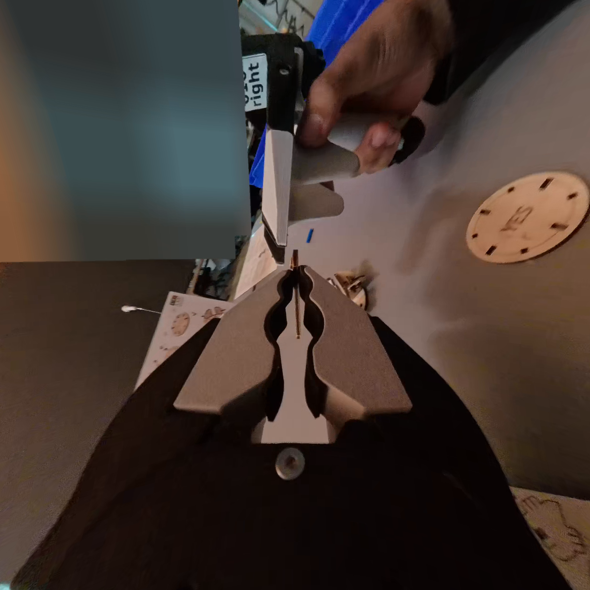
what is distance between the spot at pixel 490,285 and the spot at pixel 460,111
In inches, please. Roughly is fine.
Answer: 6 inches
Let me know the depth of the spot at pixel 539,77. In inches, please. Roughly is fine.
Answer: 6 inches
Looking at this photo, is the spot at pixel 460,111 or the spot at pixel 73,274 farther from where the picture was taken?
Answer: the spot at pixel 73,274
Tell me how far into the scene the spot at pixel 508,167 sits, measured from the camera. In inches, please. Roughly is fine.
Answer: 6 inches
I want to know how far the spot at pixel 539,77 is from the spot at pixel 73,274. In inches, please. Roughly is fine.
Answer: 24 inches
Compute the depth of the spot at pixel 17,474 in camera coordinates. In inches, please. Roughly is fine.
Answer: 12 inches
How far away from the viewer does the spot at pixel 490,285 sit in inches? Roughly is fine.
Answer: 6 inches
